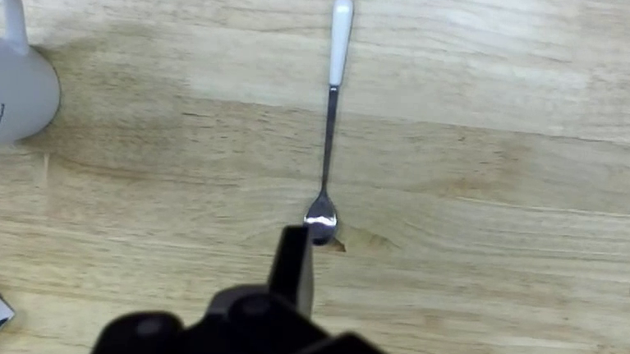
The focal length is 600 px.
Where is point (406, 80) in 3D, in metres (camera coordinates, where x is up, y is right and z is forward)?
(0.069, 0.065, 0.422)

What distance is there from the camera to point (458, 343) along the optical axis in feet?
1.477

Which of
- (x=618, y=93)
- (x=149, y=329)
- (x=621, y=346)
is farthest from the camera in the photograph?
(x=621, y=346)

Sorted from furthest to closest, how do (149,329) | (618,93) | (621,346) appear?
1. (621,346)
2. (618,93)
3. (149,329)

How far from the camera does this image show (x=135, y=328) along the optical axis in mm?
108

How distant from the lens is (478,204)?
431mm

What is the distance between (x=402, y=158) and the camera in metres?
0.431

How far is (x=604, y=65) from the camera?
1.330ft

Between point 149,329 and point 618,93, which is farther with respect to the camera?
point 618,93

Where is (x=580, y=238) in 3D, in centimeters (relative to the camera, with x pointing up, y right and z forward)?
(-4.5, 19.4, 42.7)

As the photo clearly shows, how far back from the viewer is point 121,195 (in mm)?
458

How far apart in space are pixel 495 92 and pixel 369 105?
0.090 metres

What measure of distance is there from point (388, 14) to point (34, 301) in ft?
1.126

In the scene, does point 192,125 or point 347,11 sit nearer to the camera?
point 347,11

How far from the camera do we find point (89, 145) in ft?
1.490

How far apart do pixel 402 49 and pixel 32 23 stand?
26.2cm

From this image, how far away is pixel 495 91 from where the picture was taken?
16.39 inches

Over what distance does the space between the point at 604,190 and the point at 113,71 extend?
0.362 m

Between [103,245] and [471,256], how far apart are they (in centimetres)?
27.4

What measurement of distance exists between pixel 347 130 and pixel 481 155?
0.098m

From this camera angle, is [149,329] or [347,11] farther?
[347,11]

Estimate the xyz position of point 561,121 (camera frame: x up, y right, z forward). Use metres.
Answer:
(0.039, 0.175, 0.415)

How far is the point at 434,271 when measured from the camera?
1.453 ft
